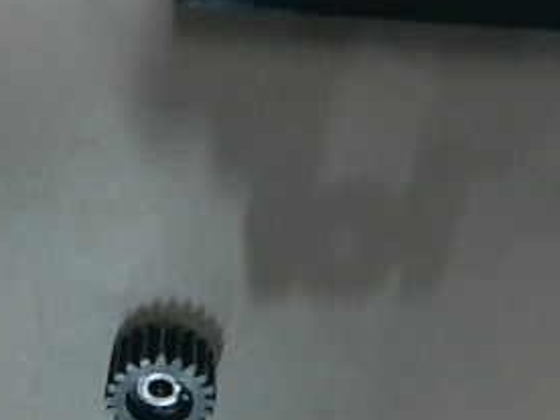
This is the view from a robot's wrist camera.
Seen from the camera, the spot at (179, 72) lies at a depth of 16.0 cm.
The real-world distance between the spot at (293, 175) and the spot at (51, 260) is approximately 4.8 cm.
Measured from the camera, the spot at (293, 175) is 17.1 cm away.
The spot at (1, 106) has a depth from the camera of 16.0 cm.
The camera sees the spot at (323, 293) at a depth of 18.4 cm.
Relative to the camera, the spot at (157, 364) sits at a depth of 17.6 cm.
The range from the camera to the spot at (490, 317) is 19.0 cm.
